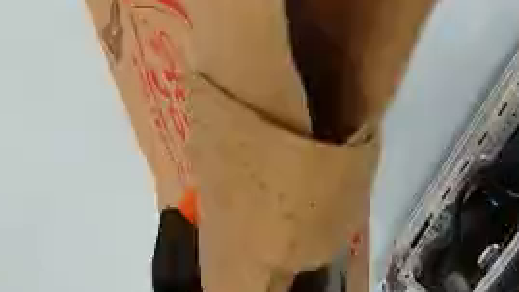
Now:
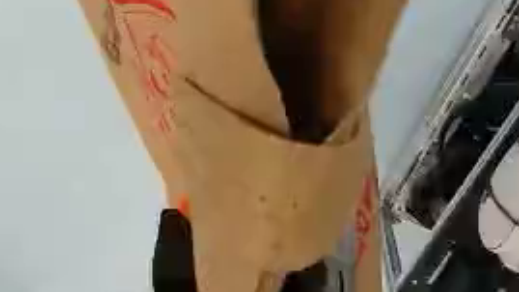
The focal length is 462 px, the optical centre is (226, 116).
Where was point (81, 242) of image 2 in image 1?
out of view
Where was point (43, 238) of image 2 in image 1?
[9, 289]
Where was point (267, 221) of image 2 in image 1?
moved
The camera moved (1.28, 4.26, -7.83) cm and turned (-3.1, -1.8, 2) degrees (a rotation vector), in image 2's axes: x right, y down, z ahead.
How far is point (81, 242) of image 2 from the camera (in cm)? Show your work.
Same point in image 1: out of view, so can't triangulate
Depth ≈ 108.9 cm
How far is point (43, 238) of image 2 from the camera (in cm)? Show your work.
Same point in image 1: (9, 289)
Lens distortion: small
Without the rotation = (9, 289) rotated by (3.1, 1.8, -2) degrees = (36, 266)
Disparity in y = 266 - 238 = 28 px
Pixels from centre = 266 - 116 = 150 px
Depth = (focal length × move down - pixels from centre × move ahead) / disparity = (462 × 4.26 - 150 × (-7.83)) / 28 = (1968.12 - (-1174.5)) / 28 = 3142.62 / 28 = 112.2 cm
